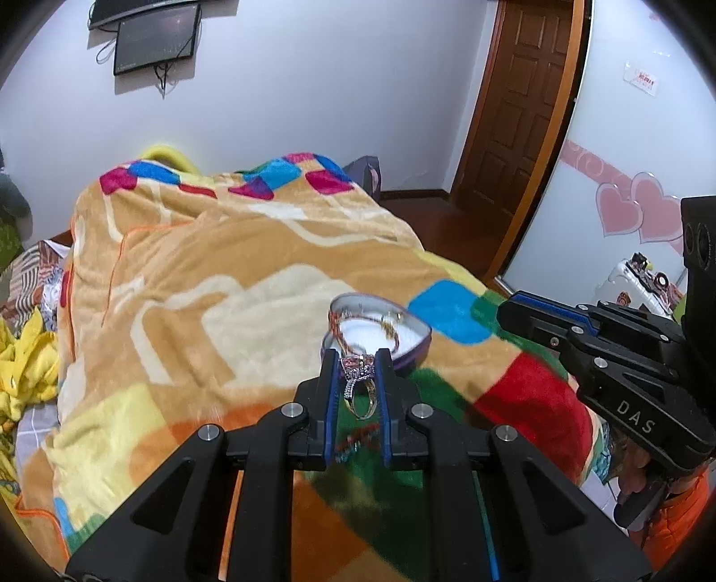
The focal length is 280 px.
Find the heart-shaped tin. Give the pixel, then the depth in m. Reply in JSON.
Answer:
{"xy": [421, 345], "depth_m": 0.230}

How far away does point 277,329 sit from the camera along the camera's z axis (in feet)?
0.877

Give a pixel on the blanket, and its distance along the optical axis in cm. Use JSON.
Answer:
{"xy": [202, 269], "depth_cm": 29.1}

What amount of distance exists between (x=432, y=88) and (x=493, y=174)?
0.759 metres

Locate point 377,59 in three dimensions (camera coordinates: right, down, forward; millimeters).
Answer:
(108, -1326, 1185)

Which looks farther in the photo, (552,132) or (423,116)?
(423,116)

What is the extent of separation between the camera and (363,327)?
260 millimetres

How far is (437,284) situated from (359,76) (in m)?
1.488

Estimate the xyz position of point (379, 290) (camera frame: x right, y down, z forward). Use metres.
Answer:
(0.025, 0.003, 0.328)

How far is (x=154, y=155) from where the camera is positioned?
933 mm

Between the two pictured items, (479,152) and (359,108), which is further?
(479,152)

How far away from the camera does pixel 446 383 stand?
0.754 ft

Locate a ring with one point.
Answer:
(358, 385)

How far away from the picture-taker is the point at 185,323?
0.239 metres

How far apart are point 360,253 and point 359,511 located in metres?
0.311

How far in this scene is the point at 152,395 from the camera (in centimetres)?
15.1

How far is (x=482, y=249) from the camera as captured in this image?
169.8 cm

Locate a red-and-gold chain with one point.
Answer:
(343, 331)

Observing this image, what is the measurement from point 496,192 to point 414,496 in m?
2.050

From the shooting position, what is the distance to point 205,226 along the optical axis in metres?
0.344

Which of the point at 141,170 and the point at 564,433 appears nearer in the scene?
the point at 564,433
